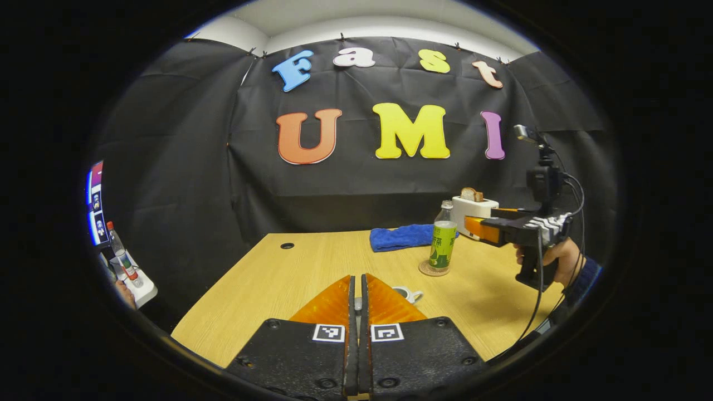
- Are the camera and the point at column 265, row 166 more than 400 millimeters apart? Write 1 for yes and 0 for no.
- 1
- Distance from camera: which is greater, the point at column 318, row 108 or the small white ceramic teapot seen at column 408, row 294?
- The point at column 318, row 108, I'd say.
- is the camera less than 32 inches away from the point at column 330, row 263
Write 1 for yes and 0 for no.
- 1
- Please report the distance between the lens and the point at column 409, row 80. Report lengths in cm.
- 65.2 centimeters.
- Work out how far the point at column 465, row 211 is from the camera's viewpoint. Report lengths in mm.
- I'd say 599 millimeters.
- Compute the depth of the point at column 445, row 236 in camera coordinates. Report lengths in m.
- That's 0.373 meters.
